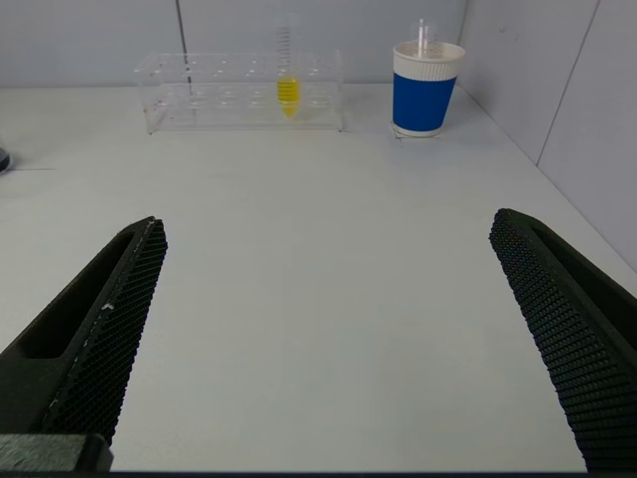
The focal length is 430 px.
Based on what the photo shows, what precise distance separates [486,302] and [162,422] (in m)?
0.219

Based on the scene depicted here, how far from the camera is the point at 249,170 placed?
1.442 feet

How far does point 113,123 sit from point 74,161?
0.345 ft

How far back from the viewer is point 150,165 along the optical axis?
1.465ft

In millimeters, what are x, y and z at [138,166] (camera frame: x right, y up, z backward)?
(-190, 77, -446)

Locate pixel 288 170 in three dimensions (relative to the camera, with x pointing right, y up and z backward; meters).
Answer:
(-0.032, 0.069, -0.441)

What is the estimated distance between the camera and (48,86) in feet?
2.122

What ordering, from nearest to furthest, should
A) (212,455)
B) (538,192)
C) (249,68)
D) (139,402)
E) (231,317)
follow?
(212,455) < (139,402) < (231,317) < (538,192) < (249,68)

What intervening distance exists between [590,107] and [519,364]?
0.804 ft

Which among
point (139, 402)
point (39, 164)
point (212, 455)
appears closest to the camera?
point (212, 455)

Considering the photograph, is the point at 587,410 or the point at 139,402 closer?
the point at 587,410

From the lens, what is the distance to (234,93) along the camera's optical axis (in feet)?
1.845

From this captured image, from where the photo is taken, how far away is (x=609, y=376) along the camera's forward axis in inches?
3.10

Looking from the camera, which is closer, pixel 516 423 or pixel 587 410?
pixel 587 410

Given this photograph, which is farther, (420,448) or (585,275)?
(420,448)

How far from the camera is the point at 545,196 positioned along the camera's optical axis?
0.413 meters

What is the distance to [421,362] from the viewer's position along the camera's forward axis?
0.849 feet

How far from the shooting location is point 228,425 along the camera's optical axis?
0.730 ft

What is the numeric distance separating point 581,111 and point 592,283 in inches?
14.09

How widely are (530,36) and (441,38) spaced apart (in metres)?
0.202

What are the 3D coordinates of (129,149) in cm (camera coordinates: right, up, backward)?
(-21.4, 10.2, -47.7)

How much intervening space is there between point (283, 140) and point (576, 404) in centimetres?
44.5

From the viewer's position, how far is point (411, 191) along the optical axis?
414mm
